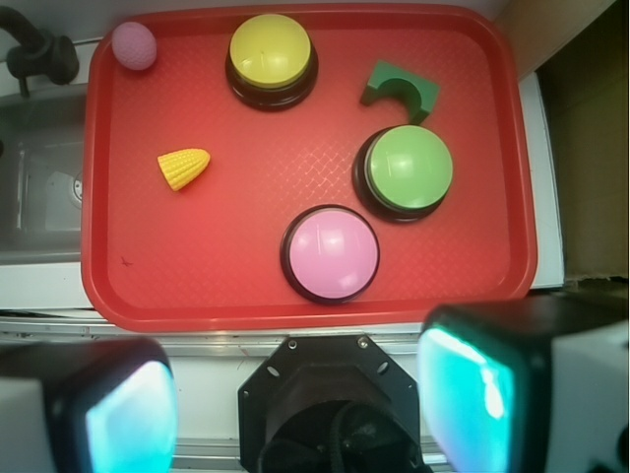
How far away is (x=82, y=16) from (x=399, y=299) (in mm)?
412

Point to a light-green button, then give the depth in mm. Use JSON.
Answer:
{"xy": [407, 170], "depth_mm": 275}

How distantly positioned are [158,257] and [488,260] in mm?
310

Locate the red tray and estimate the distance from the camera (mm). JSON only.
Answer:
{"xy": [246, 296], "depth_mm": 296}

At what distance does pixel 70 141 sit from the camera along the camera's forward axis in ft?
1.02

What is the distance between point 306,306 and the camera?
0.955 feet

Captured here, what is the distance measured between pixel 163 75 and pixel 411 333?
0.34m

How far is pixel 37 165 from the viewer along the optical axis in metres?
0.31

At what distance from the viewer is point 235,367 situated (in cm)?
29.2

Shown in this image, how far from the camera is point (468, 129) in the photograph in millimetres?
312

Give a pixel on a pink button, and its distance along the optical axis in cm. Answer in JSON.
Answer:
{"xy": [332, 253], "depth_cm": 26.5}

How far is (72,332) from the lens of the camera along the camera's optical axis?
295 millimetres

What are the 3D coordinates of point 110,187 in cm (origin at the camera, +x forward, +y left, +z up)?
(30.2, 17.9, 5.1)

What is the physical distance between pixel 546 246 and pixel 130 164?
16.40 inches

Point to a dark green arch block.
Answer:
(400,91)

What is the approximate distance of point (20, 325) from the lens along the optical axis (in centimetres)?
29.5

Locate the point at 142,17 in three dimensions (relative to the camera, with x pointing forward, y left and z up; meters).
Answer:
(0.299, 0.154, 0.220)

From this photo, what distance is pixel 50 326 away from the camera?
0.30 m

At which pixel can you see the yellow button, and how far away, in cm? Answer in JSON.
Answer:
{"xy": [271, 56], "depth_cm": 28.1}

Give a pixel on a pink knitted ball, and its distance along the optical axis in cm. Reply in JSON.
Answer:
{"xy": [134, 45], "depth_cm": 28.2}
